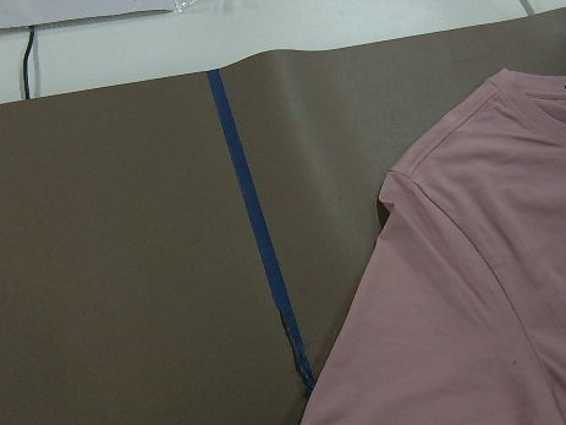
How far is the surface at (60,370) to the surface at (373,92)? 0.30 metres
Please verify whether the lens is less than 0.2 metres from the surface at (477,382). no
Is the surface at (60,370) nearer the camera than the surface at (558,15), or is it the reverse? the surface at (60,370)
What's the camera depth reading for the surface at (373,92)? 0.46 metres
